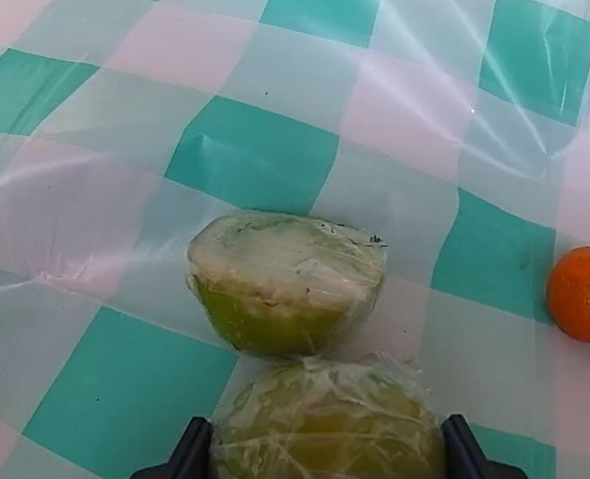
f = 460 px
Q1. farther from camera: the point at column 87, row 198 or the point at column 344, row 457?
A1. the point at column 87, row 198

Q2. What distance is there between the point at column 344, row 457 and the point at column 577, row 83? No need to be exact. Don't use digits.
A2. two hundred seven millimetres

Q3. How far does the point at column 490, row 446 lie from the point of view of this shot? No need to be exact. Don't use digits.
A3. one hundred twenty-seven millimetres

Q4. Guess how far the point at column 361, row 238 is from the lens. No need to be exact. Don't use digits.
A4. one hundred fifty-six millimetres

